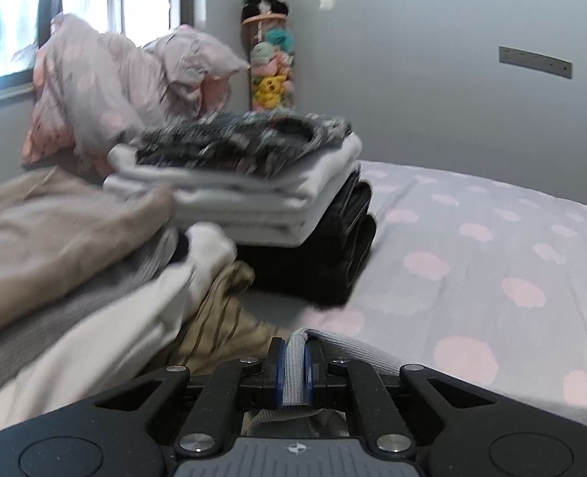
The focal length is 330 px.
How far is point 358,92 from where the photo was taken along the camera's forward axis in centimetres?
169.2

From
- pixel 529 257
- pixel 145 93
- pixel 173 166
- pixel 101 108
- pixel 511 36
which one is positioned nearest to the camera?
pixel 173 166

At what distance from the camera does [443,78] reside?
1.448 m

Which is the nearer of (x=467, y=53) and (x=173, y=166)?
(x=173, y=166)

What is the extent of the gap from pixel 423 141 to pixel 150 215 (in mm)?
1699

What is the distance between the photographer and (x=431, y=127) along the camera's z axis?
61.77 inches

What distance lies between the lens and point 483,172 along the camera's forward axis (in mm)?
1497

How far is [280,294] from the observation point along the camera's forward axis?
0.392m

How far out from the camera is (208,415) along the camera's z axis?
6.6cm

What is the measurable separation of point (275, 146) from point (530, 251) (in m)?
0.475

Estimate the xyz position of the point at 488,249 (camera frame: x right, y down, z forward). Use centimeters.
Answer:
(31.3, 1.3, 47.3)

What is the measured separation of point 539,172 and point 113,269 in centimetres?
181.0

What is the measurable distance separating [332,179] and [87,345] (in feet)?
0.947

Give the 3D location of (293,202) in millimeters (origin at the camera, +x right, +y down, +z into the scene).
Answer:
(0, -31, 285)

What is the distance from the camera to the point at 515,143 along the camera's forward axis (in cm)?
136.3

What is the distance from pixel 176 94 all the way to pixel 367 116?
100.7cm

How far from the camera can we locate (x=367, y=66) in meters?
1.614

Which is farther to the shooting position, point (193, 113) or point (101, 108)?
point (193, 113)

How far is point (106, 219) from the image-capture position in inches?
6.59

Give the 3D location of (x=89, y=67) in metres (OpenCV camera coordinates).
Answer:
(-0.623, -0.541, 0.791)

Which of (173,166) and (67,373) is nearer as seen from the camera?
(67,373)

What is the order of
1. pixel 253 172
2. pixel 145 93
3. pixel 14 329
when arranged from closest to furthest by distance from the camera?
1. pixel 14 329
2. pixel 253 172
3. pixel 145 93

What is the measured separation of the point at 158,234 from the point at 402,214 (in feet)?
1.653
